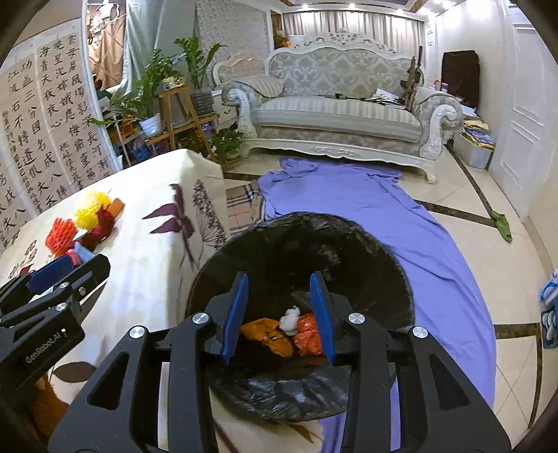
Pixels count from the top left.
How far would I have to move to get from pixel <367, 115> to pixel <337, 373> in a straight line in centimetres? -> Just about 150.3 cm.
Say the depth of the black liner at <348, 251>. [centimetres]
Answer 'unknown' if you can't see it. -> Maybe 30.8 cm.
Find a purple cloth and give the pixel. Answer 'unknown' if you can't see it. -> <400, 223>
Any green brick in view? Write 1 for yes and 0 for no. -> 0
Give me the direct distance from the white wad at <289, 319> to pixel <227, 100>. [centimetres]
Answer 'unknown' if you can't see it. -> 177.3 cm or so.
